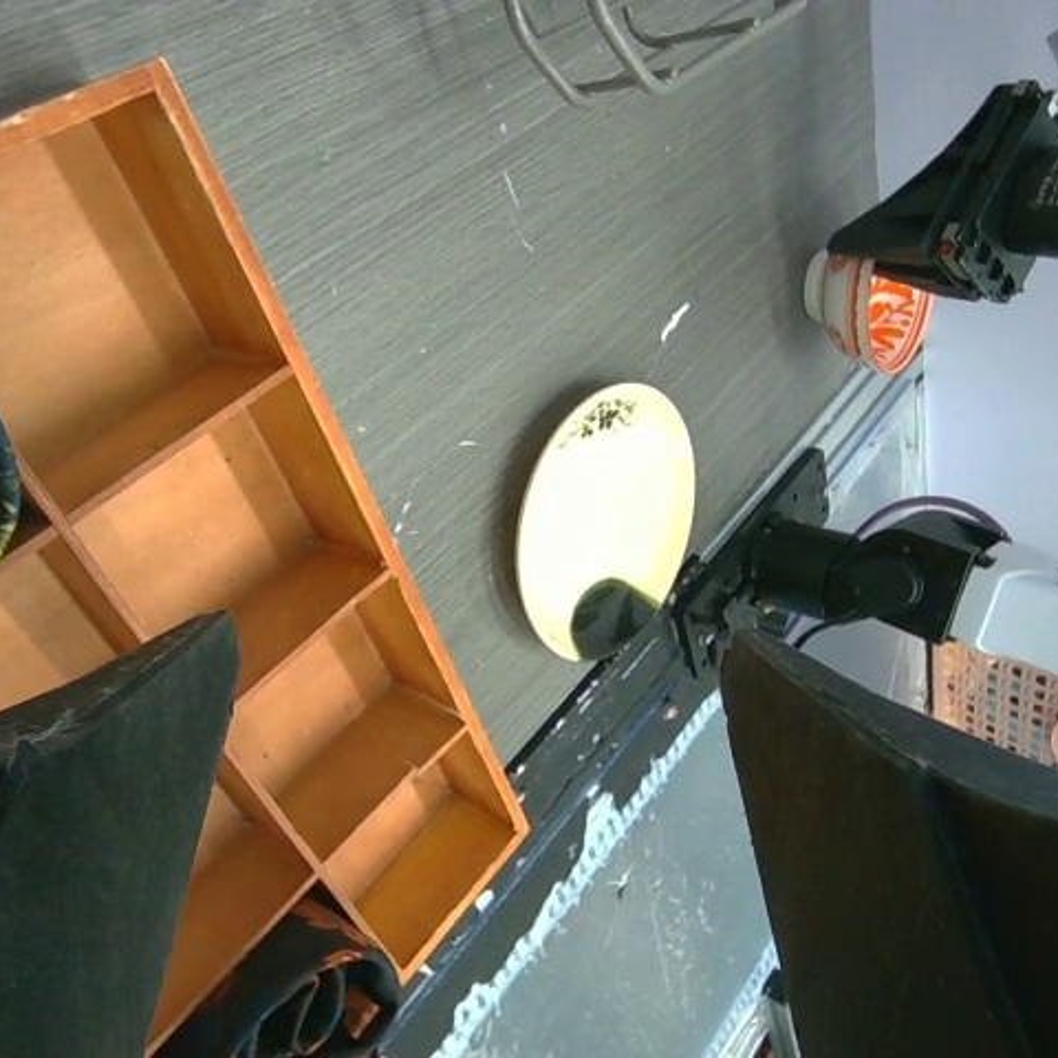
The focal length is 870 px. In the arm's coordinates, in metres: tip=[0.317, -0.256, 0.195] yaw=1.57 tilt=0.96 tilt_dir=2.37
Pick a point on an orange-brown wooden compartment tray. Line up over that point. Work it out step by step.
Orange-brown wooden compartment tray: pixel (65, 241)
Spot straight below the gripper: (80, 481)
Gap right in the image ≈ 0.001 m
Gap up in the image ≈ 0.073 m
Image right, in the arm's axes = (cos(yaw), sin(yaw)) = (cos(1.57), sin(1.57)) = (0.001, 1.000)
Image up, in the arm's axes = (-sin(yaw), cos(yaw)) = (-1.000, 0.001)
Move = gap right × image right + gap up × image up = 0.001 × (0.001, 1.000) + 0.073 × (-1.000, 0.001) = (-0.073, 0.001) m
New position = tip + move = (0.317, -0.256) + (-0.073, 0.001) = (0.244, -0.255) m
Distance to move = √((-0.073)² + 0.001²) = 0.073 m
Already lined up (within 0.02 m)? 0.073 ≥ 0.02, so no
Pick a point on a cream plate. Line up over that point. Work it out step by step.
Cream plate: pixel (609, 501)
Spot straight below the gripper: (80, 481)
Gap right in the image ≈ 0.279 m
Gap up in the image ≈ -0.047 m
Image right, in the arm's axes = (cos(yaw), sin(yaw)) = (cos(1.57), sin(1.57)) = (0.001, 1.000)
Image up, in the arm's axes = (-sin(yaw), cos(yaw)) = (-1.000, 0.001)
Move = gap right × image right + gap up × image up = 0.279 × (0.001, 1.000) + (-0.047) × (-1.000, 0.001) = (0.047, 0.279) m
New position = tip + move = (0.317, -0.256) + (0.047, 0.279) = (0.364, 0.023) m
Distance to move = √(0.047² + 0.279²) = 0.283 m
Already lined up (within 0.02 m)? 0.283 ≥ 0.02, so no
